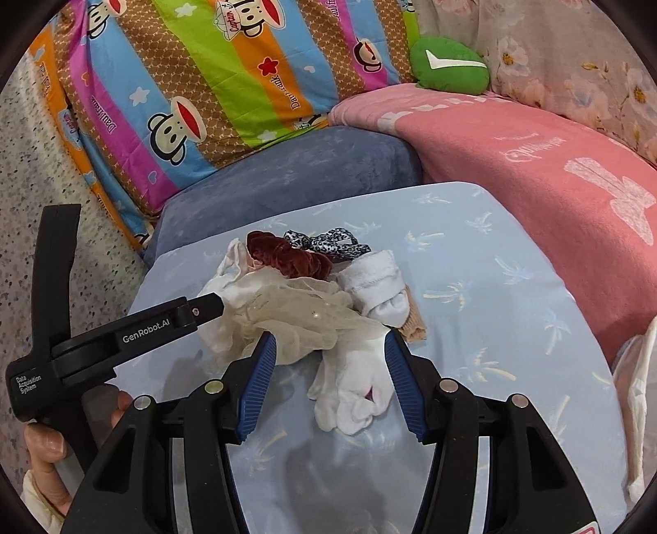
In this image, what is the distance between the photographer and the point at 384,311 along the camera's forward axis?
19.9 cm

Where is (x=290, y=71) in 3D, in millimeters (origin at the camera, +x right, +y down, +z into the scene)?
(-132, -683, 638)

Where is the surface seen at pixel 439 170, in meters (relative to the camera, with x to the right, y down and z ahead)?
(0.256, -0.246, 0.519)

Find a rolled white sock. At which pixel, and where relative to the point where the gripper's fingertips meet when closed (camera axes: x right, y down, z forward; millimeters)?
[378,284], offset (37, -30, 69)

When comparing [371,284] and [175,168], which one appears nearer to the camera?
[371,284]

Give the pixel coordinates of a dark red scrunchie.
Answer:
(288,253)

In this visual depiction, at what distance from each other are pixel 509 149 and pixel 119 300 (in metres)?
1.104

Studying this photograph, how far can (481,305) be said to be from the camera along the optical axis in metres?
0.221

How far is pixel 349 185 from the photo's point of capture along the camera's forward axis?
585 mm

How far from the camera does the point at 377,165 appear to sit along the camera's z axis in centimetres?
59.1

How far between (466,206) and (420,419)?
0.344 metres

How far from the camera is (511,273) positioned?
233 millimetres

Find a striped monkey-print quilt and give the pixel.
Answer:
[185,82]

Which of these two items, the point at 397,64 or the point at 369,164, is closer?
the point at 369,164

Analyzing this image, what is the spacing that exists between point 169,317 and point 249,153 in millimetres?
839

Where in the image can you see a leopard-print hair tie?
(333, 242)

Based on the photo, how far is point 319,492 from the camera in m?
0.144

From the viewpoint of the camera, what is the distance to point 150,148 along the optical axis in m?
0.576

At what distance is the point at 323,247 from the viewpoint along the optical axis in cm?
24.4

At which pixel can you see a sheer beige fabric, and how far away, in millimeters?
[296,312], 160 millimeters

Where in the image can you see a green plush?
(450, 66)

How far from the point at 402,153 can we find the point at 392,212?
1.135 ft

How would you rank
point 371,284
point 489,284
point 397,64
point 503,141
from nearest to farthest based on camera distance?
point 371,284 → point 489,284 → point 503,141 → point 397,64
